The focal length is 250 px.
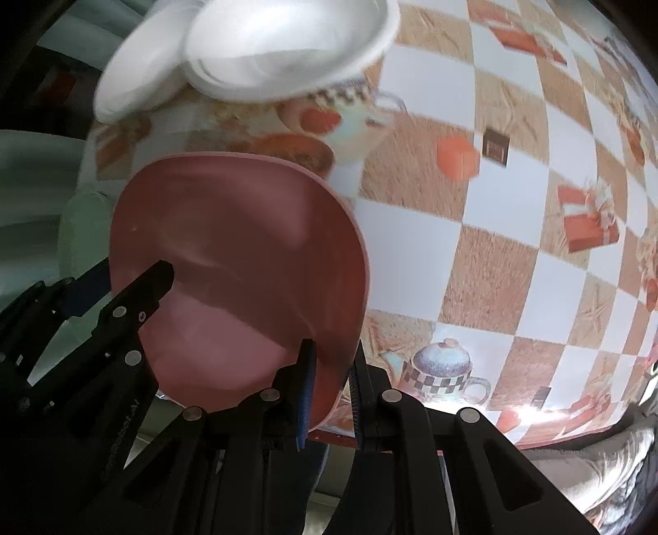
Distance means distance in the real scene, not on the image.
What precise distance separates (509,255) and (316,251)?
163mm

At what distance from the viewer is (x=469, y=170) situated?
164mm

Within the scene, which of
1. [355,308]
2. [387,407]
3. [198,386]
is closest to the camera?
[387,407]

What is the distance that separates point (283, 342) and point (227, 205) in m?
0.08

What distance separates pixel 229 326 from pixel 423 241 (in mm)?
147

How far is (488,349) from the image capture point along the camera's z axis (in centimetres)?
18.4

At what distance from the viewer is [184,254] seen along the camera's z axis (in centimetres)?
13.8

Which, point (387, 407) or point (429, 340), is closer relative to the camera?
point (387, 407)

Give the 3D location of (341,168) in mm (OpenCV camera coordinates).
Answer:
(8, -81, 174)

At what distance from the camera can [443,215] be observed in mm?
174

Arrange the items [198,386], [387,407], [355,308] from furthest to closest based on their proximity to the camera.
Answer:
[198,386], [355,308], [387,407]

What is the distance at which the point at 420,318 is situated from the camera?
0.615ft

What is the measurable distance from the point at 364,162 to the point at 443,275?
10.3cm

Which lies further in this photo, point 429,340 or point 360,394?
point 429,340

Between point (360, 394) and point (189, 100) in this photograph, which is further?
point (189, 100)

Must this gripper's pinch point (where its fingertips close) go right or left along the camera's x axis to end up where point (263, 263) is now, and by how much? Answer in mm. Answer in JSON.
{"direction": "left", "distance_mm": 38}

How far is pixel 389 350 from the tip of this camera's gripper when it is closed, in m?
0.08

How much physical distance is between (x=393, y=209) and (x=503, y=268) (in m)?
0.10

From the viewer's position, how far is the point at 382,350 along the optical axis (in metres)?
0.20

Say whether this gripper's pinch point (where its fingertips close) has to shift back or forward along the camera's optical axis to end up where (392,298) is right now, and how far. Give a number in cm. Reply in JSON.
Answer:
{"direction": "forward", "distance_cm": 5.9}

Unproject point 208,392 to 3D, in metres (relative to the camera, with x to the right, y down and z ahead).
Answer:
(-0.081, 0.074, 0.143)

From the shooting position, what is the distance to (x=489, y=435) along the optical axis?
57 mm

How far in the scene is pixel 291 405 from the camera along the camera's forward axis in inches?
3.02

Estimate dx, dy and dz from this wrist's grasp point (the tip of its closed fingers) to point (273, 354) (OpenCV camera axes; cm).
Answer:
(-3.6, 0.8, 1.6)

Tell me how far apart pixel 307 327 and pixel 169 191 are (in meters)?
0.11

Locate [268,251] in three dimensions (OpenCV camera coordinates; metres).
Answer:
(-0.033, -0.015, 0.131)

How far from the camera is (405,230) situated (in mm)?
179
